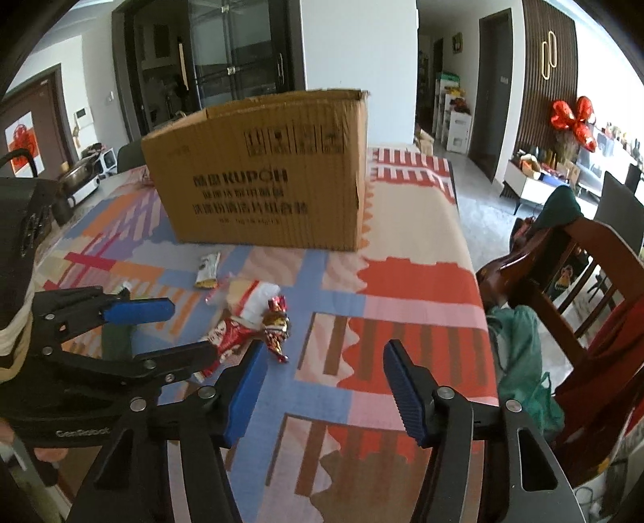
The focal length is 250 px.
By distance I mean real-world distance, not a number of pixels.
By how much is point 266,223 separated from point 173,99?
11.107ft

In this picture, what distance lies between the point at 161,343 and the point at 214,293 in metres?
0.07

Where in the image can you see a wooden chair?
(584, 282)

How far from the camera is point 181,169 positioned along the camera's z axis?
20.4 cm

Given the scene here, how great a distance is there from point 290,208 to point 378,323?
0.13m

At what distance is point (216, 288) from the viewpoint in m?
0.22

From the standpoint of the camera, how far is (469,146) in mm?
2631

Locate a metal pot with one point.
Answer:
(81,177)

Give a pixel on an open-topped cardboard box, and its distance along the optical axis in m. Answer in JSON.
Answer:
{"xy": [266, 173], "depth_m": 0.200}

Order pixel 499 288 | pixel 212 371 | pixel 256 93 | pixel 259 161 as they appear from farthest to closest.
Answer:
pixel 256 93 > pixel 499 288 > pixel 259 161 > pixel 212 371

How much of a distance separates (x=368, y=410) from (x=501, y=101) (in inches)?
123.11

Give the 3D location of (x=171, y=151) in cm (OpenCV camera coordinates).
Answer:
(-15.3, -12.5, 18.8)

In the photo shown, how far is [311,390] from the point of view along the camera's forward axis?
0.522 ft

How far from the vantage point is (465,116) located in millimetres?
2389

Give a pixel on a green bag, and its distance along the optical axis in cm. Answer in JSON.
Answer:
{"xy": [523, 362], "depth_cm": 25.9}

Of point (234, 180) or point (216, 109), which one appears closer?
point (234, 180)

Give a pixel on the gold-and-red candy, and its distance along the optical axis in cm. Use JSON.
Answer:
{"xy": [278, 326], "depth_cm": 17.9}

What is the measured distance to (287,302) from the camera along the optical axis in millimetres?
215

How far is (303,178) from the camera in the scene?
19.8 cm

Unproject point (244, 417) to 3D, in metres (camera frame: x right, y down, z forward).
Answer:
(-0.029, 0.051, 0.077)

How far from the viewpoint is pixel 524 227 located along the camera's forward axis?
0.36 m

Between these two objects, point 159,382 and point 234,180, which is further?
point 234,180
